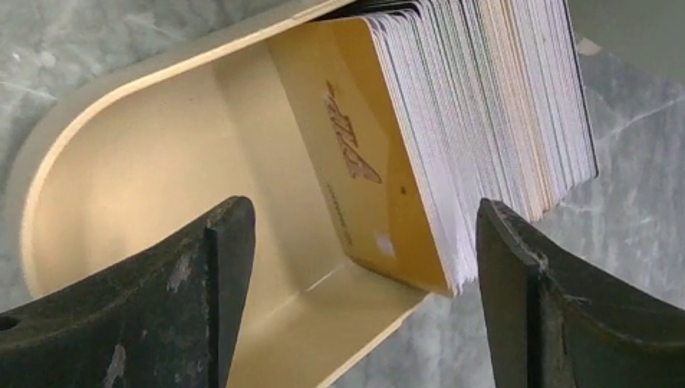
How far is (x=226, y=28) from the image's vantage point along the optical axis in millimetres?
183

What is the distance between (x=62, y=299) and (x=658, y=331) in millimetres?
80

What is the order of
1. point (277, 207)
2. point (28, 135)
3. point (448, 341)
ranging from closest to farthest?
point (28, 135)
point (277, 207)
point (448, 341)

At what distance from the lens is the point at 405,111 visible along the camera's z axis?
6.64 inches

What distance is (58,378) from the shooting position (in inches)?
2.67

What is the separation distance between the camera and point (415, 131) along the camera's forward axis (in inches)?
6.75

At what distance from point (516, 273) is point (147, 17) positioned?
0.444ft

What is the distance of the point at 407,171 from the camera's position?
17.6 cm

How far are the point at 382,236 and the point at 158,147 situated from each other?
0.074 m

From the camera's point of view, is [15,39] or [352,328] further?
[352,328]

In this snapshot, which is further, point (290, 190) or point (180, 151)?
point (290, 190)

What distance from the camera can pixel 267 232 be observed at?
0.212 m

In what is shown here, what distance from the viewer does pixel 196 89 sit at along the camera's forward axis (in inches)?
7.47

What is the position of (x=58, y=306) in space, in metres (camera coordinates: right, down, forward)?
(-0.040, 0.016, 0.092)

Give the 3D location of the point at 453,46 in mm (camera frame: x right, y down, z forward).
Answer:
(32, -42, 174)

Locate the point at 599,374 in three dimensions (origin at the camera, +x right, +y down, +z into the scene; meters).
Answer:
(0.026, 0.018, 0.062)

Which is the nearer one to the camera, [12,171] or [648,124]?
[12,171]

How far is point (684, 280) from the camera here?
40.1cm

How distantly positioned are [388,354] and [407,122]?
123mm

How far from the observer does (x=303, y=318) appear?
21.3cm

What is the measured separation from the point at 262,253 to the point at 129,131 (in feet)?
0.193

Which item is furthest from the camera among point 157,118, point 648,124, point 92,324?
point 648,124

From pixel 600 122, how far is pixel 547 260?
24.8 centimetres
